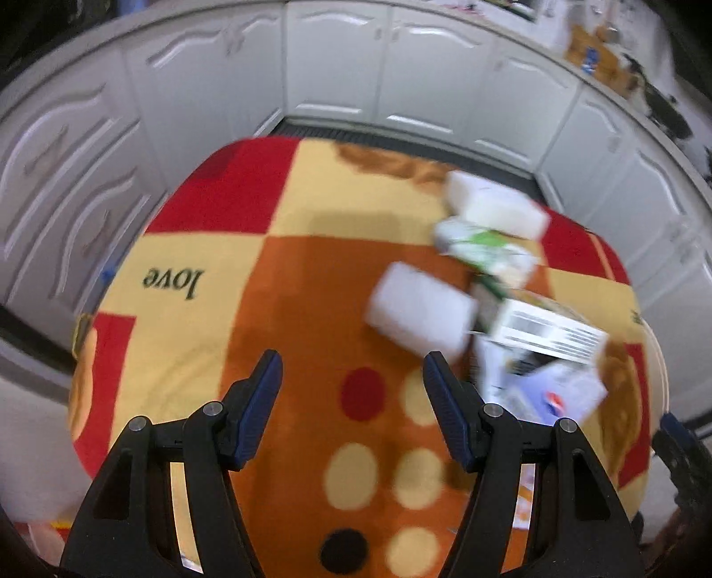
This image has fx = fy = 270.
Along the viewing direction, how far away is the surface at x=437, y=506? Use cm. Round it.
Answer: 12
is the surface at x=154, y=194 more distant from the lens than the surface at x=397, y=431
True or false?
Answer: true
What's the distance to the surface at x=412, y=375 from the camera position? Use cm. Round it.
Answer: 16
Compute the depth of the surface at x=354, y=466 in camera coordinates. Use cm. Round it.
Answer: 13
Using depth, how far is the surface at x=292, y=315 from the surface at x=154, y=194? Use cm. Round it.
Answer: 60
